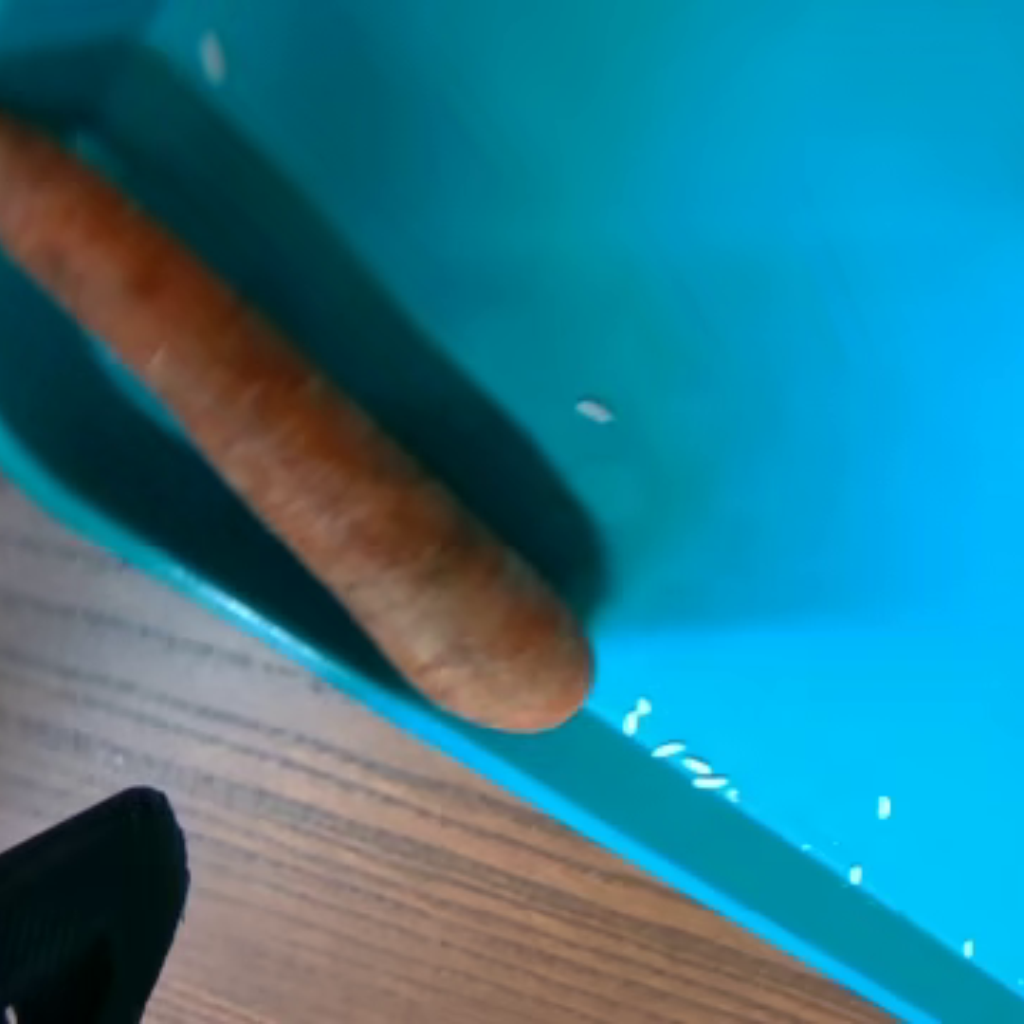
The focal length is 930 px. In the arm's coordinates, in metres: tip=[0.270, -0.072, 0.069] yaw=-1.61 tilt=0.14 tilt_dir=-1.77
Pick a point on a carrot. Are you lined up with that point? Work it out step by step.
Carrot: at (467, 624)
Where the gripper would land: (560, 504)
Offset right in the image ≈ -0.016 m
Offset up in the image ≈ -0.007 m
Image right, in the arm's axes = (cos(yaw), sin(yaw)) = (cos(-1.61), sin(-1.61)) = (-0.039, -0.999)
Image up, in the arm's axes = (-sin(yaw), cos(yaw)) = (0.999, -0.039)
Move = offset right × image right + offset up × image up = -0.016 × (-0.039, -0.999) + (-0.007) × (0.999, -0.039) = (-0.006, 0.016) m
Goal = tip + move = (0.270, -0.072) + (-0.006, 0.016) = (0.264, -0.056) m
Length of the move = √((-0.006)² + 0.016²) = 0.017 m
Lined up (within 0.02 m)? 0.017 < 0.02, so yes
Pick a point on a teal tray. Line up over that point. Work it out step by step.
Teal tray: at (948, 328)
Where the gripper would land: (560, 504)
Offset right in the image ≈ 0.067 m
Offset up in the image ≈ 0.030 m
Image right, in the arm's axes = (cos(yaw), sin(yaw)) = (cos(-1.61), sin(-1.61)) = (-0.039, -0.999)
Image up, in the arm's axes = (-sin(yaw), cos(yaw)) = (0.999, -0.039)
Move = offset right × image right + offset up × image up = 0.067 × (-0.039, -0.999) + 0.030 × (0.999, -0.039) = (0.027, -0.068) m
Goal = tip + move = (0.270, -0.072) + (0.027, -0.068) = (0.297, -0.140) m
Length of the move = √(0.027² + (-0.068)²) = 0.073 m
Lined up before moving (within 0.02 m)? 0.073 ≥ 0.02, so no
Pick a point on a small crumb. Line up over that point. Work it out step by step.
Small crumb: at (209, 41)
Where the gripper would land: (560, 504)
Offset right in the image ≈ -0.045 m
Offset up in the image ≈ 0.072 m
Image right, in the arm's axes = (cos(yaw), sin(yaw)) = (cos(-1.61), sin(-1.61)) = (-0.039, -0.999)
Image up, in the arm's axes = (-sin(yaw), cos(yaw)) = (0.999, -0.039)
Move = offset right × image right + offset up × image up = -0.045 × (-0.039, -0.999) + 0.072 × (0.999, -0.039) = (0.074, 0.042) m
Goal = tip + move = (0.270, -0.072) + (0.074, 0.042) = (0.344, -0.030) m
Length of the move = √(0.074² + 0.042²) = 0.085 m
Lined up before moving (within 0.02 m)? 0.085 ≥ 0.02, so no
